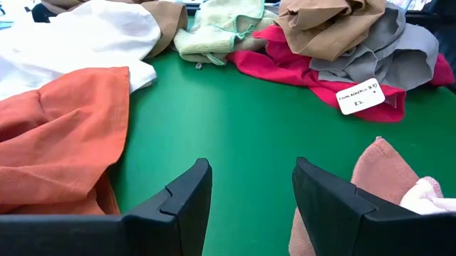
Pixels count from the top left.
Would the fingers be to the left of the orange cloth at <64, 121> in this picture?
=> No.
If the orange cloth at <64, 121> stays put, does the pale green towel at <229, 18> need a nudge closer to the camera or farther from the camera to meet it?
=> Closer.
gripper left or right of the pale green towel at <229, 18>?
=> Right.
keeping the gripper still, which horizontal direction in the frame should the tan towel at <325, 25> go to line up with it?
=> Left.
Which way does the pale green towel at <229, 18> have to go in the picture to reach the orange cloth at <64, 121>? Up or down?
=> Down.
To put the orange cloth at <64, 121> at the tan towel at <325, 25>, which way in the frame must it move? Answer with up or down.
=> Up.
